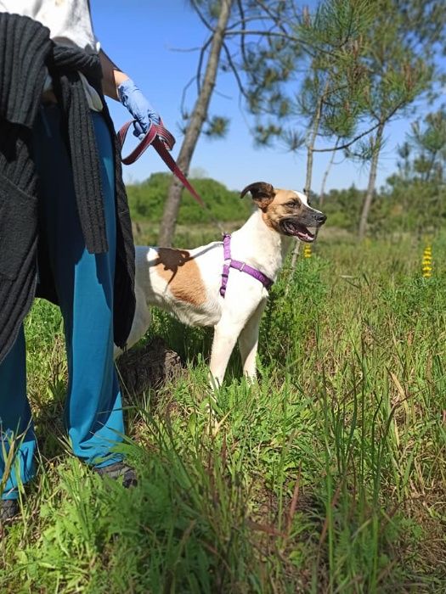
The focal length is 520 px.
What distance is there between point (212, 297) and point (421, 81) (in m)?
3.43

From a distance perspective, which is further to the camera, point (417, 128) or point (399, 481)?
point (417, 128)

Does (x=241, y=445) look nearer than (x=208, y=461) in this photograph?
No

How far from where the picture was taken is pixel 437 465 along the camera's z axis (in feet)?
6.68

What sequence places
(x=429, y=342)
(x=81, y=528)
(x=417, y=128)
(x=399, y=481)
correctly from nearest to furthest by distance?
(x=81, y=528), (x=399, y=481), (x=429, y=342), (x=417, y=128)

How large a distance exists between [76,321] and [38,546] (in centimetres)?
75

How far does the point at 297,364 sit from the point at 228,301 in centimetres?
54

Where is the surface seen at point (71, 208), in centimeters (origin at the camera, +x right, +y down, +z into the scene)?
(-52, -31, 178)

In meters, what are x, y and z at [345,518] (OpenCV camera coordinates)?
(0.35, 0.63, 1.47)

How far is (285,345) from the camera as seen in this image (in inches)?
129

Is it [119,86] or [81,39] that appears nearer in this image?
[81,39]

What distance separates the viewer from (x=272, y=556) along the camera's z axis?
147 centimetres

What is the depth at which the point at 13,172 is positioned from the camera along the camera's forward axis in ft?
5.21

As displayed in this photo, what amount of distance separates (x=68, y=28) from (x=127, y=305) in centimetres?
101

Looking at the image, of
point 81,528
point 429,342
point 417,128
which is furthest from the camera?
point 417,128

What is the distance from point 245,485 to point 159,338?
1.56 metres

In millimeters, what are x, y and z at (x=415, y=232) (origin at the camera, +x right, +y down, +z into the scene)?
(4102, -1382, 11008)

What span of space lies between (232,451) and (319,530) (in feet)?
1.68

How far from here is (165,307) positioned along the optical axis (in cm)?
310

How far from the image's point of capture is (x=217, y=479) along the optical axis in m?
1.57

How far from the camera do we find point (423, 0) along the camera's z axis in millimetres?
10445

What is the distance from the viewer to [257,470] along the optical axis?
2053 millimetres

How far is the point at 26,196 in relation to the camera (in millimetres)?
1610
